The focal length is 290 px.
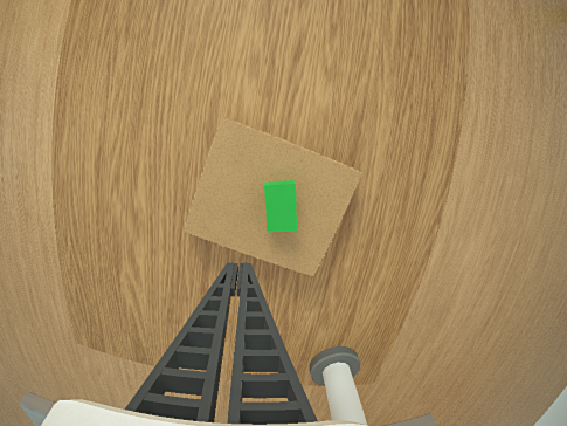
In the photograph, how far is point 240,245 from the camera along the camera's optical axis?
0.354 metres

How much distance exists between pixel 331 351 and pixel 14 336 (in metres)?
2.106

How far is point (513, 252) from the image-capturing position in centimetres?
127.3

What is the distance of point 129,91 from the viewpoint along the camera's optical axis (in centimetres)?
31.7

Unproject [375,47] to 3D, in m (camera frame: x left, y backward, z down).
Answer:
(-0.124, -0.324, -0.210)

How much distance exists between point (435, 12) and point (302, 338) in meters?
0.539

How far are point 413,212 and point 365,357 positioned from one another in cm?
27.7

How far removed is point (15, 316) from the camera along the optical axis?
1.192 m

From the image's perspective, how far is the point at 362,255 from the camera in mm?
411

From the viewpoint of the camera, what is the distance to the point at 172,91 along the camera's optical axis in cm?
32.3

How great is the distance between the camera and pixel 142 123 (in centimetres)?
33.2

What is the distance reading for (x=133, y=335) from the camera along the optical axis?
1.420 ft

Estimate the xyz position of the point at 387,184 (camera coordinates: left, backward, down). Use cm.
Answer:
(-14.2, -38.1, -3.7)

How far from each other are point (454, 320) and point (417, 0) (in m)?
1.569
